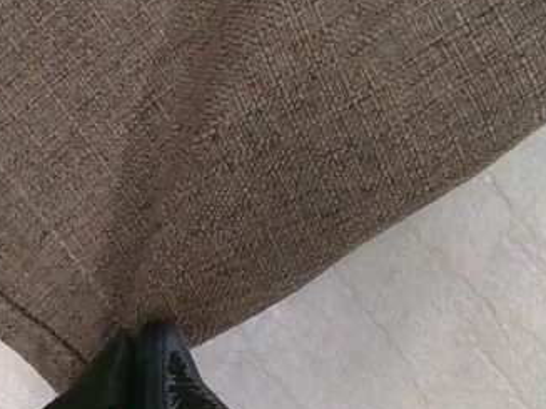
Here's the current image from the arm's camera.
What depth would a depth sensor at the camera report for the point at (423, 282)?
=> 6.9 inches.
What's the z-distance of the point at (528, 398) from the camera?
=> 7.7 inches.
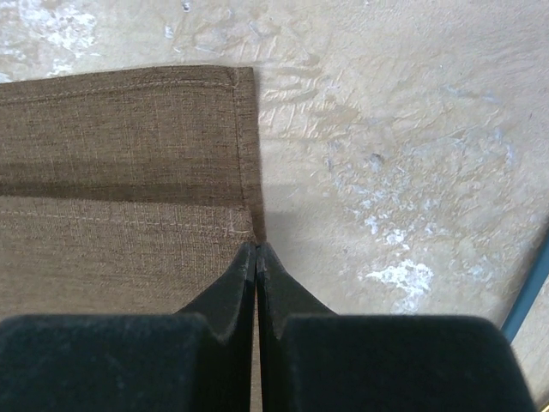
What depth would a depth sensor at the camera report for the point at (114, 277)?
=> 7.8 inches.
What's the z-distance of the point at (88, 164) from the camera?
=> 7.3 inches.
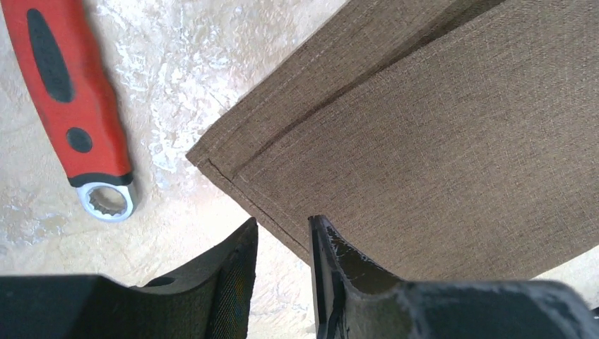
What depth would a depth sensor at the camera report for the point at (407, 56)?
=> 6.7 inches.
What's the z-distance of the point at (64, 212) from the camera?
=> 7.6 inches.
